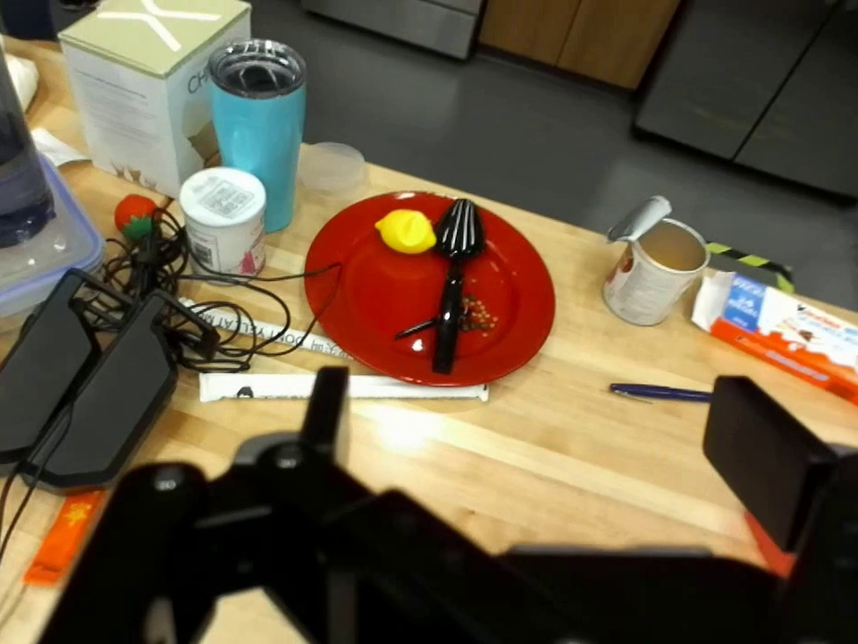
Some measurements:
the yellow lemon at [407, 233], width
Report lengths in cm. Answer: around 6.0 centimetres
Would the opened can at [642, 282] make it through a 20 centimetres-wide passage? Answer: yes
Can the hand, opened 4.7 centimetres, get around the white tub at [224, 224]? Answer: no
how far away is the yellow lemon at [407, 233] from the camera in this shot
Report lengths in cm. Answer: around 70.2 centimetres
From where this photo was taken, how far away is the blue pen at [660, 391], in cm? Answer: around 66.1 centimetres
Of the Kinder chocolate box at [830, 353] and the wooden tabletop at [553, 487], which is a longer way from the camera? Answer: the Kinder chocolate box
